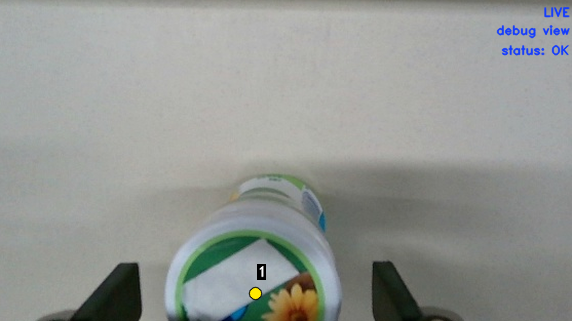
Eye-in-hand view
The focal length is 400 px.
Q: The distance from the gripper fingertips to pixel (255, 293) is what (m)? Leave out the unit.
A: 0.038
